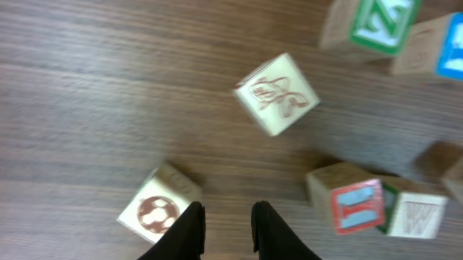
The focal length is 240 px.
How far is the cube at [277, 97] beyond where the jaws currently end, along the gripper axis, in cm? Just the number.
4.2
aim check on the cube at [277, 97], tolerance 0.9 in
no
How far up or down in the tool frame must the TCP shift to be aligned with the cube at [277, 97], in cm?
up 3.5
